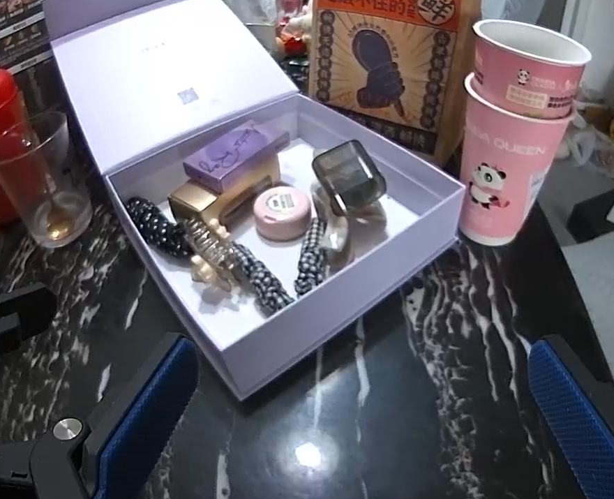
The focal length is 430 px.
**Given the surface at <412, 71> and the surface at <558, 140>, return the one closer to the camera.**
The surface at <558, 140>.

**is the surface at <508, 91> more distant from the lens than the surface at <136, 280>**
No.

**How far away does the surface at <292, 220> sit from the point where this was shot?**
35.0 cm.

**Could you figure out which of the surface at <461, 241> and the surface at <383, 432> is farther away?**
The surface at <461, 241>.

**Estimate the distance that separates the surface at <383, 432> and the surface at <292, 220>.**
18.0 cm.

